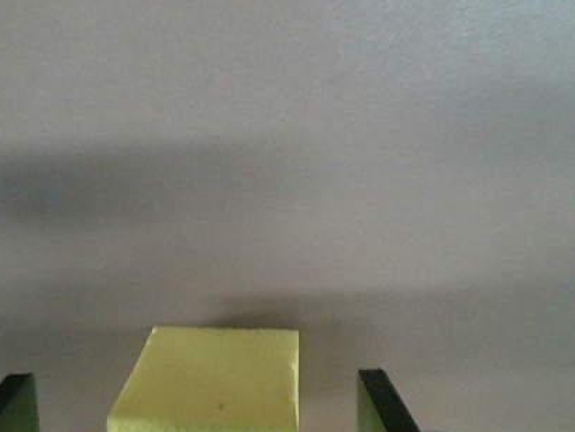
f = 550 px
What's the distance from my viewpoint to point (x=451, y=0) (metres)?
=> I'd say 0.193 m.
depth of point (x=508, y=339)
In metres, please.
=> About 0.223 m from the camera.
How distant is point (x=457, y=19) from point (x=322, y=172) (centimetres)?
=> Somewhere around 7.2 cm.
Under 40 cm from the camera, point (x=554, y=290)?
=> Yes
